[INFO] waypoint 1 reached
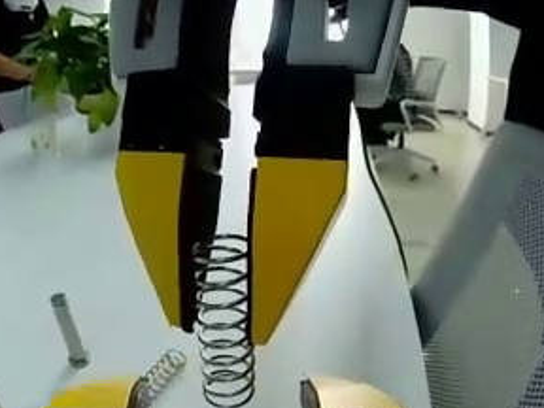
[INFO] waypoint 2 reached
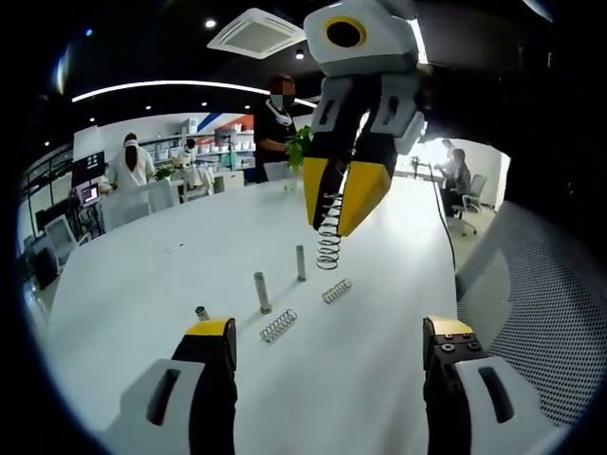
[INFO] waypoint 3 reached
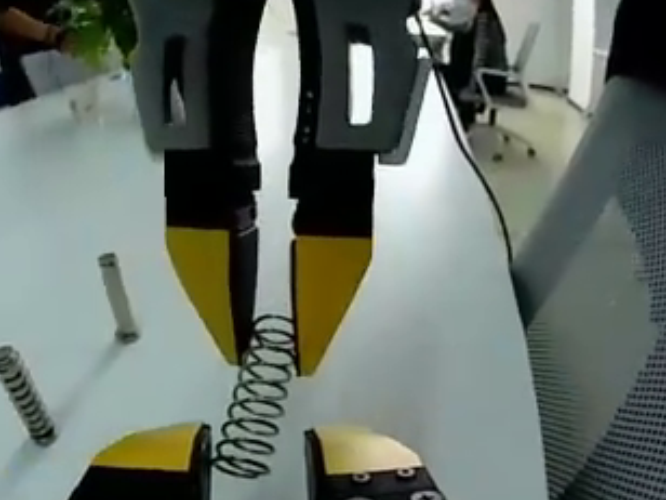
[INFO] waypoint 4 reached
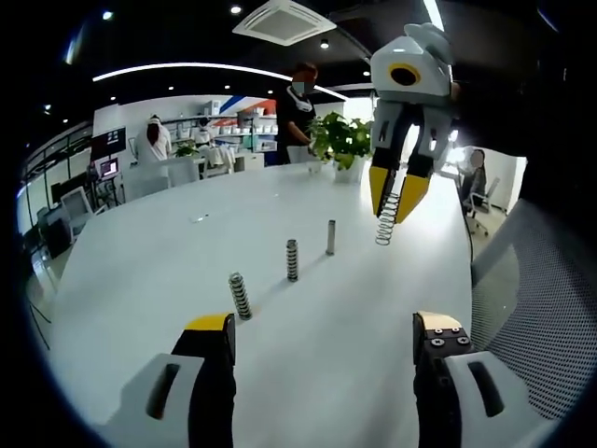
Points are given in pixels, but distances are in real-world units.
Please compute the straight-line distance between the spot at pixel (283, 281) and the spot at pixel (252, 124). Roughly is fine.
Straight line: 362cm.
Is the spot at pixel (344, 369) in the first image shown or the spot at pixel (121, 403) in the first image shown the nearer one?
Closer: the spot at pixel (121, 403) in the first image shown
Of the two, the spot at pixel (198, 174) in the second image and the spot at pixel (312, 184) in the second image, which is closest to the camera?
Closer: the spot at pixel (312, 184) in the second image
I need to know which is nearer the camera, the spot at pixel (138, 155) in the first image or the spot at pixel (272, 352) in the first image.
The closer one is the spot at pixel (138, 155) in the first image.
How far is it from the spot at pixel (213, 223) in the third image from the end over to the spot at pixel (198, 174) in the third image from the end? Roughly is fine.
Close to 205cm.
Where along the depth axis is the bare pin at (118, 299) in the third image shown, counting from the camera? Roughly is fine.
It's roughly 24cm from the lens.
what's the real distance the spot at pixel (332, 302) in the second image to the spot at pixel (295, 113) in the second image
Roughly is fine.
I'd say 567cm.
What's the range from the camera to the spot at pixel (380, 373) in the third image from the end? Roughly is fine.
Somewhere near 15cm.
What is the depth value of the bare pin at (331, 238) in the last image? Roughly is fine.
Its depth is about 31cm.
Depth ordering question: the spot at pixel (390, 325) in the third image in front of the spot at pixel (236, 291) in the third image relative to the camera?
no
